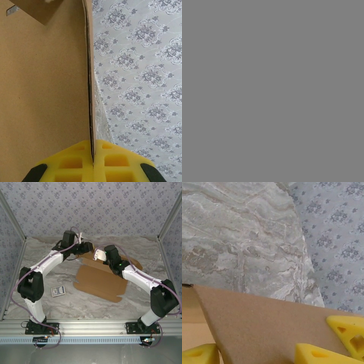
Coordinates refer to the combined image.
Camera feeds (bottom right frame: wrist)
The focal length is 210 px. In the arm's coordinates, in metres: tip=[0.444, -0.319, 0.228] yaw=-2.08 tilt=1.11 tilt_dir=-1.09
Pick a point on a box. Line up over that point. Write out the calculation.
Box: at (256, 334)
Going straight down, the gripper lands at: (256, 355)
Gap right in the picture ~ -0.001 m
Gap up in the picture ~ 0.008 m
Picture right, in the arm's axes = (cos(yaw), sin(yaw)) = (cos(-2.08), sin(-2.08)) = (-0.487, -0.873)
Picture up, in the arm's axes = (-sin(yaw), cos(yaw)) = (0.873, -0.487)
Move = gap right * picture right + gap up * picture up = -0.001 * (-0.487, -0.873) + 0.008 * (0.873, -0.487) = (0.007, -0.003) m
Target = tip + move = (0.444, -0.319) + (0.007, -0.003) = (0.451, -0.322) m
Length of the move = sqrt(0.007**2 + (-0.003)**2) = 0.008 m
Already lined up (within 0.02 m)? 0.008 < 0.02, so yes
